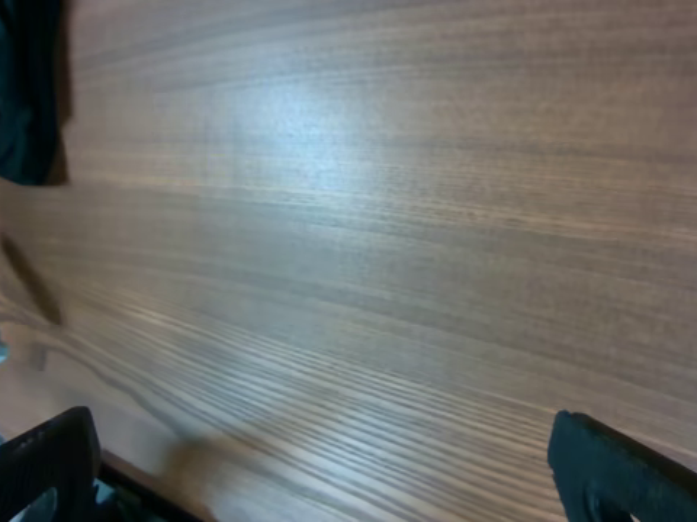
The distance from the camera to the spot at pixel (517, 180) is 32.1 cm.
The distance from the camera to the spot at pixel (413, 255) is 36.1 cm.
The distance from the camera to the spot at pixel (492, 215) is 33.0 cm.
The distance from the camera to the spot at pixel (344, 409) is 40.3 cm.
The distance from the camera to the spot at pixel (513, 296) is 32.9 cm.
